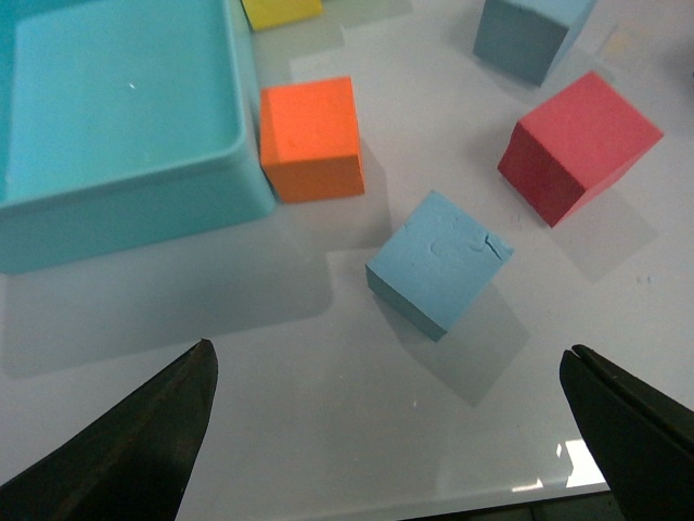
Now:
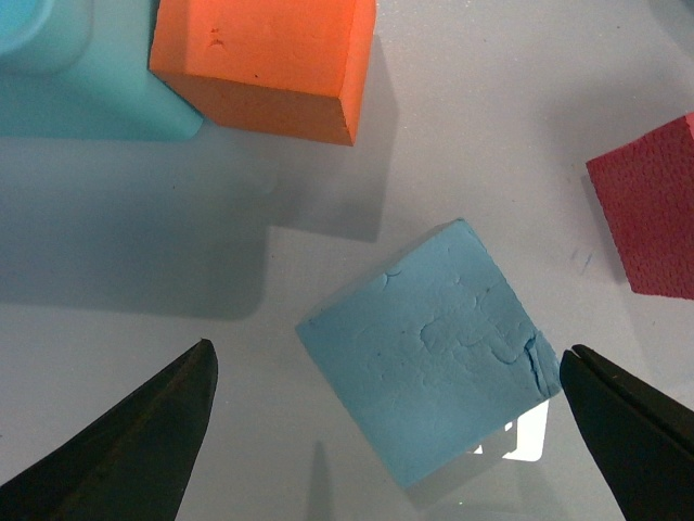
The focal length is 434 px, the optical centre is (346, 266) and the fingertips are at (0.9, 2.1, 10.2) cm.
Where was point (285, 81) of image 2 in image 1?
[330, 154]
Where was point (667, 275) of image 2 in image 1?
[556, 203]
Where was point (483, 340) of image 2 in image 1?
[463, 243]
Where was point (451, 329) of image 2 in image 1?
[445, 242]
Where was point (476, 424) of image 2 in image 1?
[474, 285]
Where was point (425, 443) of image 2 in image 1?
[451, 302]
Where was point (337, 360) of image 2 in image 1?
[393, 274]
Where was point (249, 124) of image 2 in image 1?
[305, 195]
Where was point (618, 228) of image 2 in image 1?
[526, 194]
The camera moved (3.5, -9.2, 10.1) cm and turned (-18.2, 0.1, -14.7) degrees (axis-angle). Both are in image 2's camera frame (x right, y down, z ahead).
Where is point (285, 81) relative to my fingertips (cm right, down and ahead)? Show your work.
Same point in image 1: (330, 154)
Lens distortion: small
Without the rotation = (330, 154) rotated by (18.2, -0.1, 14.7) degrees = (380, -11)
Disparity in x = 380 − 285 = 95 px
Pixels from centre = 380 − 346 = 34 px
Depth = (focal length × move right − pixels from centre × move ahead) ÷ disparity = (434 × 3.5 − 34 × 10.1) ÷ 95 = (1519 − 343.4) ÷ 95 = 1175.6 ÷ 95 = 12.4 cm
Right of the camera = (x − centre x) × depth ÷ focal length = (285 − 346) × 12.4 ÷ 434 = -1.7 cm
Down from the camera = (y − centre y) × depth ÷ focal length = (81 − 266) × 12.4 ÷ 434 = -5.3 cm
Offset = (right, down, depth) − fingertips = (-1.7, -5.3, 12.4) − (0.9, 2.1, 10.2) = (-2.6, -7.4, 2.2) cm
Is that point where the fingertips would close? no
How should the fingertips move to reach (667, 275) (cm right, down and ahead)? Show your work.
Same point in image 1: (556, 203)
Lens distortion: small
Without the rotation = (556, 203) rotated by (18.2, -0.1, 14.7) degrees = (601, 115)
Disparity in y = 115 − 275 = -160 px
Pixels from centre = 115 − 266 = -151 px
Depth = (focal length × move down − pixels from centre × move ahead) ÷ disparity = (434 × (-9.2) − (-151) × 10.1) ÷ (-160) = (-3992.8 − (-1525.1)) ÷ (-160) = -2467.7 ÷ (-160) = 15.4 cm
Right of the camera = (x − centre x) × depth ÷ focal length = (667 − 346) × 15.4 ÷ 434 = 11.4 cm
Down from the camera = (y − centre y) × depth ÷ focal length = (275 − 266) × 15.4 ÷ 434 = 0.3 cm
Offset = (right, down, depth) − fingertips = (11.4, 0.3, 15.4) − (0.9, 2.1, 10.2) = (10.5, -1.8, 5.2) cm
Is that point where the fingertips would close? no
